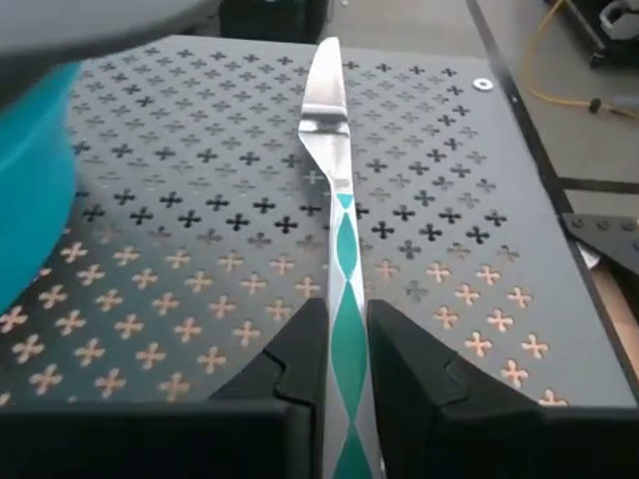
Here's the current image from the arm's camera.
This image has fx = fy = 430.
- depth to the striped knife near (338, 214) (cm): 12.8
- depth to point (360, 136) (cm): 17.6
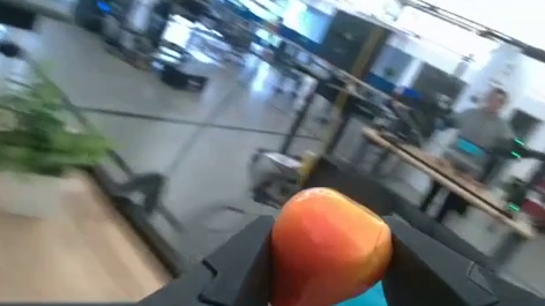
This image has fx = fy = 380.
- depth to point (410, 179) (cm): 353.7
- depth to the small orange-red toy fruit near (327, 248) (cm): 8.1
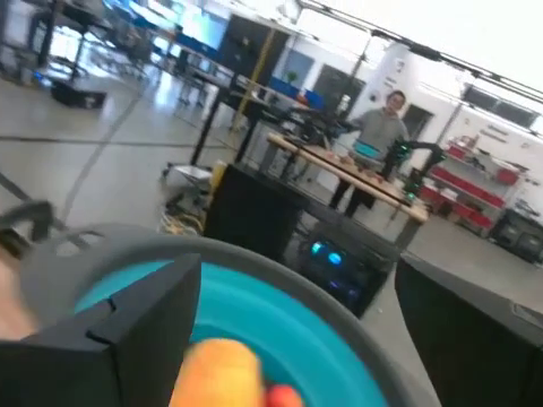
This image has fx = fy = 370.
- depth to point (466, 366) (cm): 7.4
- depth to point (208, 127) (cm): 346.7
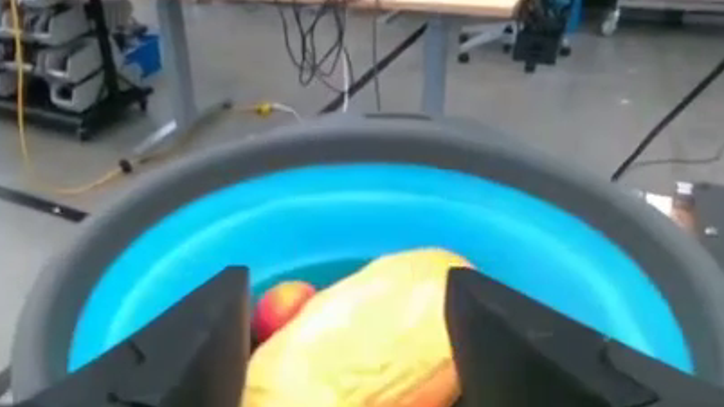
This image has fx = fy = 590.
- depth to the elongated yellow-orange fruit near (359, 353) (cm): 18.3
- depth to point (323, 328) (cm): 18.9
